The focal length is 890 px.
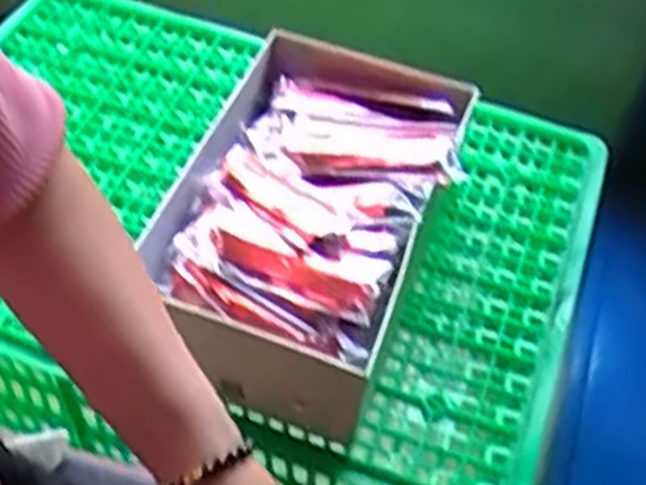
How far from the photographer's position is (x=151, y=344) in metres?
0.43

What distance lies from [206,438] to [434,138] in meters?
0.40

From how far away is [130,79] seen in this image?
98.3 cm

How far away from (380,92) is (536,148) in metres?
0.23

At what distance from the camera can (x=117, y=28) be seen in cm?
103.9

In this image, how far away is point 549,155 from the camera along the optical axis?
0.95 metres

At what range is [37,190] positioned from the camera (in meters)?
0.43

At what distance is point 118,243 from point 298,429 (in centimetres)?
29.2

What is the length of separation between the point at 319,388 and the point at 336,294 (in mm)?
73

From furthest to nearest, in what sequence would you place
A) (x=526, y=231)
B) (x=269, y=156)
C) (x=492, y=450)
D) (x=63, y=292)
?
(x=526, y=231) > (x=269, y=156) > (x=492, y=450) > (x=63, y=292)

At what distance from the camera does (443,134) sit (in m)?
0.75

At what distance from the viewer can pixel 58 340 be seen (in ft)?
1.41

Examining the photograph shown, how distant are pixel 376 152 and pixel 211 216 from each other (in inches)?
6.04

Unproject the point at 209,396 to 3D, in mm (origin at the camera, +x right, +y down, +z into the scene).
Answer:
(-55, 74, 432)

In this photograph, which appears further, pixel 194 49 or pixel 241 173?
pixel 194 49

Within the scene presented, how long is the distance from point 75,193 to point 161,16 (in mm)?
647

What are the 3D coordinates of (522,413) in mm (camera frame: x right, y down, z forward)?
(161, 138, 721)

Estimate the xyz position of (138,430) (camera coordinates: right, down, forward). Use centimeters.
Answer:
(-8.8, 8.9, 42.4)

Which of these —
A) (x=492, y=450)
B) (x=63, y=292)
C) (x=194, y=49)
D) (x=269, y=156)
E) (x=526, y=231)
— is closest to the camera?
(x=63, y=292)

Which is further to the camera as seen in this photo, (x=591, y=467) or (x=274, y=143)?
(x=591, y=467)

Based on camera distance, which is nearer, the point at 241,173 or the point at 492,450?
the point at 492,450

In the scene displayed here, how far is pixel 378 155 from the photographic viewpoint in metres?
0.77

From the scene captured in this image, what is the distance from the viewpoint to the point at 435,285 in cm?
82.8
